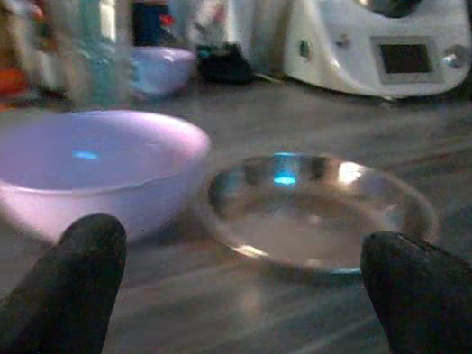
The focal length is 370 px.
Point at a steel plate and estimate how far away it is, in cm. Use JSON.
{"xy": [315, 212], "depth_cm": 27.0}
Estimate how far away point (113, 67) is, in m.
0.442
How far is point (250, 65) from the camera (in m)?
0.689
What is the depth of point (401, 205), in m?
0.273
